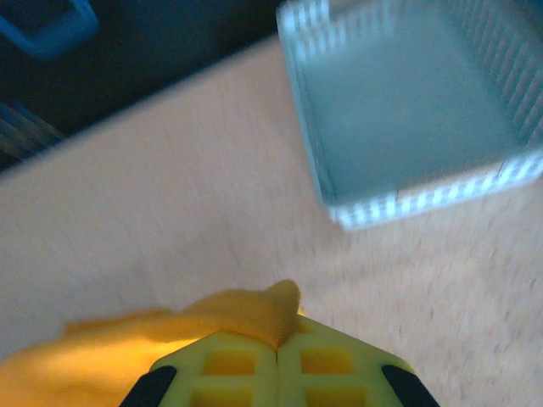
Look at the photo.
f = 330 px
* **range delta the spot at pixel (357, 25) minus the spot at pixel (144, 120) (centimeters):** -14.4
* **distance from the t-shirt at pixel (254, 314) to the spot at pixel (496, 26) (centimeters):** 37.5
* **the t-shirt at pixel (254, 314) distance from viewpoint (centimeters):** 8.4
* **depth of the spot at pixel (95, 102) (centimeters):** 60.1
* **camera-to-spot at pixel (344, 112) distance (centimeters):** 42.6
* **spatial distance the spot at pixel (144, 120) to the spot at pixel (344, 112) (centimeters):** 35.7
